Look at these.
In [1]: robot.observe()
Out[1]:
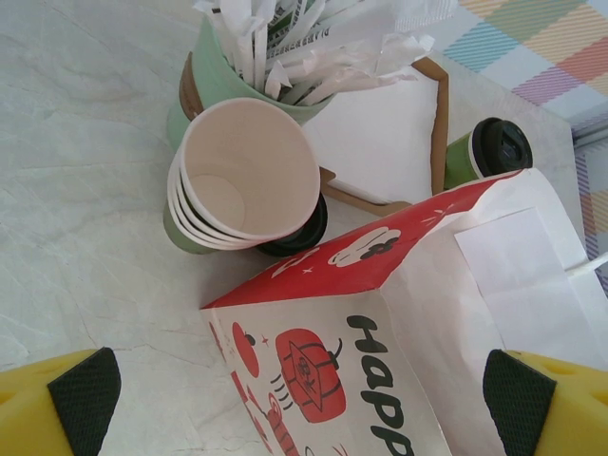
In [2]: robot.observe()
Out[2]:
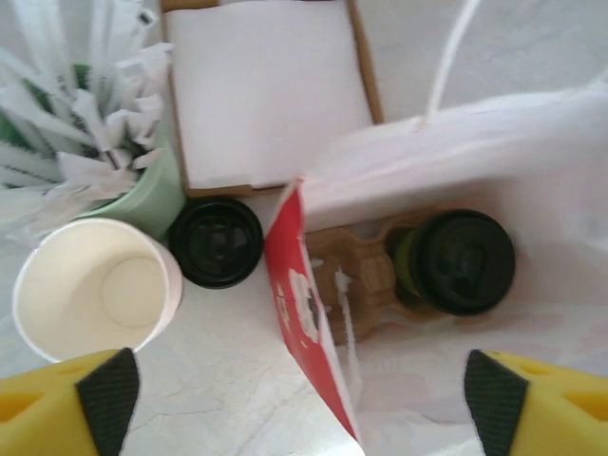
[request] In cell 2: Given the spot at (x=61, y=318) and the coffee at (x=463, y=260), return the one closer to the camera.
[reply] the spot at (x=61, y=318)
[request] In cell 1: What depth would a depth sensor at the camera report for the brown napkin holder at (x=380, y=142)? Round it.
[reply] 44 centimetres
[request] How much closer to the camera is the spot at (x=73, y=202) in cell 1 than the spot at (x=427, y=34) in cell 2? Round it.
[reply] 17 centimetres
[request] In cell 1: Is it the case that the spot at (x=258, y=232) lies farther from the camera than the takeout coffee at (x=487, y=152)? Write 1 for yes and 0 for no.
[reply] 0
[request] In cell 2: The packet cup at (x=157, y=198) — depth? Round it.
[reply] 28 centimetres
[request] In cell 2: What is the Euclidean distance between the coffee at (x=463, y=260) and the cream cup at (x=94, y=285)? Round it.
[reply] 30 centimetres
